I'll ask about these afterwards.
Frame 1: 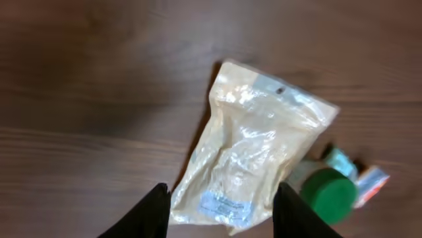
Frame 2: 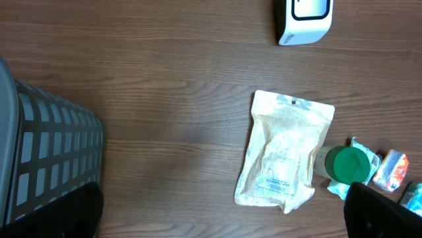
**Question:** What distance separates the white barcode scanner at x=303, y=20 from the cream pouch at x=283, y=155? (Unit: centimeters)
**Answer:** Looks like 25.3 cm.

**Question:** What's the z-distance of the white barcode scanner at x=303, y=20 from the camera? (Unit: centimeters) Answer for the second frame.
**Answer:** Looks like 38.8 cm.

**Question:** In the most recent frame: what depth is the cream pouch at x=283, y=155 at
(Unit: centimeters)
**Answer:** About 41.2 cm from the camera.

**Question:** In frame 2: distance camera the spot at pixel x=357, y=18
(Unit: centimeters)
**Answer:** Approximately 46.4 cm.

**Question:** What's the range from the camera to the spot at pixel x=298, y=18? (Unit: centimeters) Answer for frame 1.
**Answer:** 26.4 cm, roughly.

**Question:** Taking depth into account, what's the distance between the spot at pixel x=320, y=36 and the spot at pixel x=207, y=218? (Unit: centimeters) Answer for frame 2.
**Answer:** They're about 42.7 cm apart.

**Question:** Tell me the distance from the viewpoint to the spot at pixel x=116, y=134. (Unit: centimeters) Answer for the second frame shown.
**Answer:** It's about 42.0 cm away.

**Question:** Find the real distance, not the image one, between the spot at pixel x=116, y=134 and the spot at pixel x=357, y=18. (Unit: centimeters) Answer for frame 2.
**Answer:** About 56.6 cm, straight-line.

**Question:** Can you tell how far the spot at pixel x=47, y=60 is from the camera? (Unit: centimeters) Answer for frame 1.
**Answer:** Its depth is about 21.0 cm.

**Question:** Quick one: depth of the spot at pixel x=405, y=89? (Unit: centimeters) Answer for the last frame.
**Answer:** Looks like 46.4 cm.

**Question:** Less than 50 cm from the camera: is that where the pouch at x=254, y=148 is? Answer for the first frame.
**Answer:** yes

